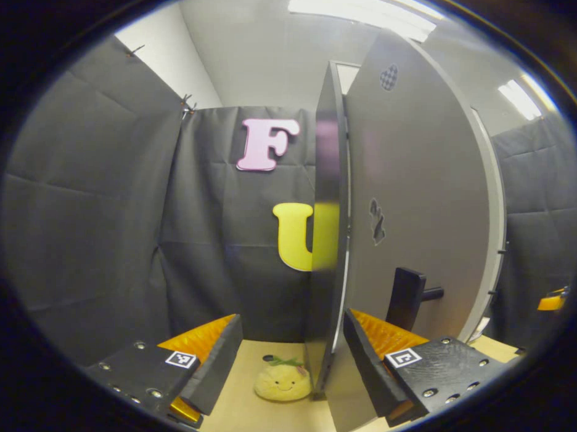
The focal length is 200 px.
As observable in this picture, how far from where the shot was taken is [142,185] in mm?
692

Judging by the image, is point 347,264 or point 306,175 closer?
point 347,264

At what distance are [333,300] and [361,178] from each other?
0.888ft

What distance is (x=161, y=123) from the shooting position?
77.2 cm

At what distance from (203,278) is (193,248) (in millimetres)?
171

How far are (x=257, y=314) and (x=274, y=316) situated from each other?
0.084 m

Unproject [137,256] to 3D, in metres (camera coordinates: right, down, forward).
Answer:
(-0.637, 0.194, 0.635)

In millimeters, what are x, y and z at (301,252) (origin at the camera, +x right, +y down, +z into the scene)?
(57, 187, 882)

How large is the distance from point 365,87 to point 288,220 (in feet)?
2.302

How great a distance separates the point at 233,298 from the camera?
33.63 inches

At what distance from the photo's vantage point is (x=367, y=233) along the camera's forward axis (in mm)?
301

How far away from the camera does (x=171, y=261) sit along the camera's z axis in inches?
31.89

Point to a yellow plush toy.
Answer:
(283, 382)

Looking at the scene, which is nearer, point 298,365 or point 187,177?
point 298,365

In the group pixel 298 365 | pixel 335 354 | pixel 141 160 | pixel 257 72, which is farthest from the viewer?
pixel 257 72

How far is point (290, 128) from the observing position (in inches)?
38.18

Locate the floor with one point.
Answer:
(243, 412)

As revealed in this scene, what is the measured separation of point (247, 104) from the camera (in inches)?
96.28

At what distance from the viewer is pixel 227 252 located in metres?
0.878
